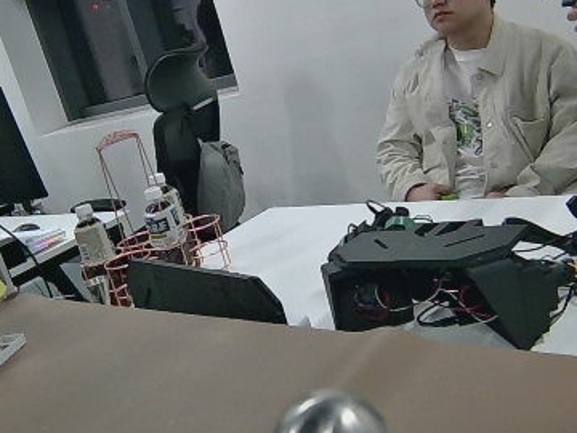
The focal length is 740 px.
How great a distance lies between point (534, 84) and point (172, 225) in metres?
1.051

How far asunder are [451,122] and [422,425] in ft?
4.812

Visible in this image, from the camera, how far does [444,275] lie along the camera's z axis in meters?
0.936

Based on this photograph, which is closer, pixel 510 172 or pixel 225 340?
pixel 225 340

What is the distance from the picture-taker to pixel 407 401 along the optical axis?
0.665 meters

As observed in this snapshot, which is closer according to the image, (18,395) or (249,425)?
(249,425)

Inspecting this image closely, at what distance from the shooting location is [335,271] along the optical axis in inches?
39.27

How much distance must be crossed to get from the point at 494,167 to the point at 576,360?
126.1cm

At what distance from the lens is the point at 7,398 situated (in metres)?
0.919

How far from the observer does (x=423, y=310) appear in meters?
1.054

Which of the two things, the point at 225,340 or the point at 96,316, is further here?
the point at 96,316

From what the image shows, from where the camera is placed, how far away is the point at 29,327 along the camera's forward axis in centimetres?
114.8

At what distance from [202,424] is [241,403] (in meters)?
0.044

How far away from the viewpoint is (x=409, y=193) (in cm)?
193.4

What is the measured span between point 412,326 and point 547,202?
0.472m

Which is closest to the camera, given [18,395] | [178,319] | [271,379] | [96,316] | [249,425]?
[249,425]

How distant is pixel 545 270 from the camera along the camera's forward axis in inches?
35.79

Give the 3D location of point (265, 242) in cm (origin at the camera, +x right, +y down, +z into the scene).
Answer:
(-5.0, 5.7, 159.2)

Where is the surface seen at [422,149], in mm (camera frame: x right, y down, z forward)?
(368, -183, 2051)

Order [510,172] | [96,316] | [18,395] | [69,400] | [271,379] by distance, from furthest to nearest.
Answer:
[510,172], [96,316], [18,395], [69,400], [271,379]

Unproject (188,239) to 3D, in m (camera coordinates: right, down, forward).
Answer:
(-0.192, 0.045, 1.416)

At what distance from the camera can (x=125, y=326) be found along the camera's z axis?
3.412 ft

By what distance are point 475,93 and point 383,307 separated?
1.104 m
